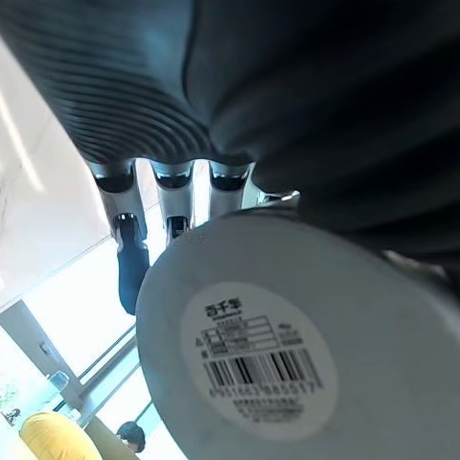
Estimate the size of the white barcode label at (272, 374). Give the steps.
Real size: about 4.8 cm
Opposite edges: (195, 297), (323, 425)
Size in pixels = sqrt((323 - 195)^2 + (425 - 297)^2) = 181 px
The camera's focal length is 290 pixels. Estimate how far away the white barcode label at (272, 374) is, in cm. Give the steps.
Depth = focal length * real size / size in pixels = 290 * 4.8 / 181 = 7.7 cm
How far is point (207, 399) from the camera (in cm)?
9.2
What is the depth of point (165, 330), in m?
0.09
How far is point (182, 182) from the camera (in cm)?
11.4
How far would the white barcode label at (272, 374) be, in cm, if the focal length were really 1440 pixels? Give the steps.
Depth = focal length * real size / size in pixels = 1440 * 4.8 / 181 = 38.2 cm
